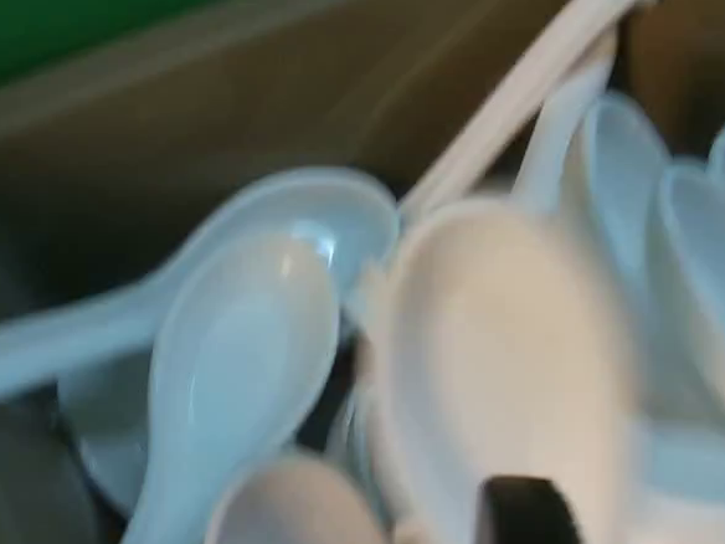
**Report the depth value at the surface at column 149, row 288. Measure in cm.**
22.2

**At which pixel can you see a glossy white soup spoon, and how far away, in cm?**
column 497, row 363, 20.4 cm

**How far does the surface at column 252, row 432 lie from the point of view of this shot in cm?**
20.6

